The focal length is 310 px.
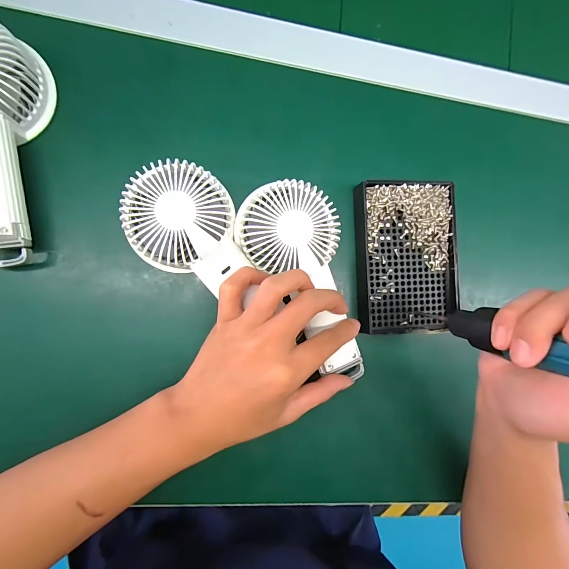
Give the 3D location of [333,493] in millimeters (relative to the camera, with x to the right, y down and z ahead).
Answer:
(48, 206, 307)

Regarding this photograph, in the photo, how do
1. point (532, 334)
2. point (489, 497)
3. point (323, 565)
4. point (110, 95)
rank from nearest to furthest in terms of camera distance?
point (532, 334) → point (489, 497) → point (110, 95) → point (323, 565)

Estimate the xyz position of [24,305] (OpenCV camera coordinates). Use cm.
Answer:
(-30.6, 2.4, 36.8)

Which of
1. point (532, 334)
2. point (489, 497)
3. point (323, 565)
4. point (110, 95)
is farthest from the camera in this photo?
point (323, 565)

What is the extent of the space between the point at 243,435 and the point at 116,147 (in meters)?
0.258

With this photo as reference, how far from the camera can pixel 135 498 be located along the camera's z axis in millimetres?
217

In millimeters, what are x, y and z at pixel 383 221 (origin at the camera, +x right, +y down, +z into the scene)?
(90, -58, 286)

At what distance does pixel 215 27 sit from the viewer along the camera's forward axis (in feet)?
0.902

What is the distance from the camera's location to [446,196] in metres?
0.289

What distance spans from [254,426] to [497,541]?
0.225 metres

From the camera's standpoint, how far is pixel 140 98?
0.274 meters

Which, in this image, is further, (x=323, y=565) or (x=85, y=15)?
(x=323, y=565)

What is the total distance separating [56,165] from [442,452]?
1.451 ft

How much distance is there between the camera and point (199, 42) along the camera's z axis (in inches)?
10.77

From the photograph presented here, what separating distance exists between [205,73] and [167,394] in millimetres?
273

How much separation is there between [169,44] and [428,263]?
302 millimetres

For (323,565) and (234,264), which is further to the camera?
(323,565)

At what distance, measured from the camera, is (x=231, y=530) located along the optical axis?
30.9 cm

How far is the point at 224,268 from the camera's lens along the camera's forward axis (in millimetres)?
247

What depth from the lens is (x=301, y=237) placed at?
0.247 meters

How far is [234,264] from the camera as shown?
0.820 feet

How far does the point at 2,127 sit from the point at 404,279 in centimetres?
34.4
